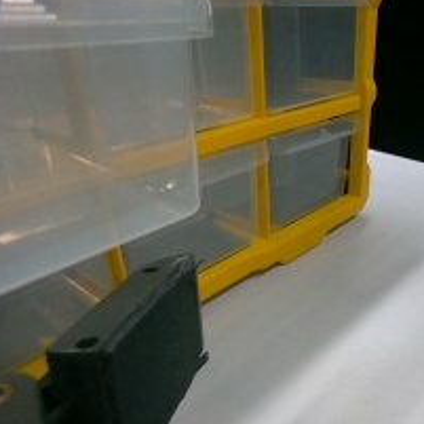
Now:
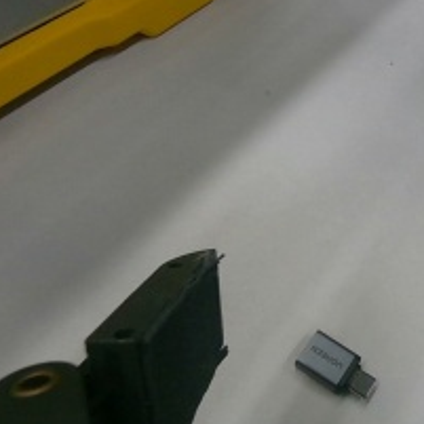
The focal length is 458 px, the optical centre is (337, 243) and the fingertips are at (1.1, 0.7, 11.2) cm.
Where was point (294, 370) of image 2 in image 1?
out of view
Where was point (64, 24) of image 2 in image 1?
[240, 256]
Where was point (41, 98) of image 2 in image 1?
[217, 299]
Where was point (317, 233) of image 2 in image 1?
[405, 382]
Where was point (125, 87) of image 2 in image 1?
[269, 293]
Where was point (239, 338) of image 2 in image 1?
out of view
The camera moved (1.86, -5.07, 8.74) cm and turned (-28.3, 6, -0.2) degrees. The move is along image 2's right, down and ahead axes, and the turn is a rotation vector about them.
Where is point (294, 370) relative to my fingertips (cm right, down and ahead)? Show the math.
Match in image 1: out of view, so can't triangulate
Depth ≈ 15.5 cm
Right of the camera = (x - centre x) × depth / focal length = (294 - 337) × 15.5 / 458 = -1.5 cm
Down from the camera = (y - centre y) × depth / focal length = (370 - 243) × 15.5 / 458 = 4.3 cm
From the fingertips = (right, down, depth) - fingertips = (-1.5, 4.3, 15.5) - (1.1, 0.7, 11.2) = (-2.6, 3.6, 4.3) cm
Would closing now pinch that exact spot? no
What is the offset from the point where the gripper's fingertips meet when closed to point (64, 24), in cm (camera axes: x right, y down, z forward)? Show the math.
Match in image 1: (240, 256)
Lens distortion: small
Without the rotation = (240, 256) rotated by (28.3, -6, 0.2) degrees = (173, 9)
Shift in x = 173 - 64 = 109 px
Pixels from centre = 173 - 337 = -164 px
Depth = (focal length × move right - pixels from centre × move ahead) / shift = (458 × 1.86 - (-164) × 8.74) / 109 = (851.88 - (-1433.36)) / 109 = 2285.24 / 109 = 21.0 cm
Right of the camera ≈ -12.7 cm
Down from the camera ≈ -10.1 cm
From the fingertips = (right, down, depth) - fingertips = (-12.7, -10.1, 21.0) - (1.1, 0.7, 11.2) = (-13.8, -10.8, 9.8) cm
Would closing now pinch that exact spot? no
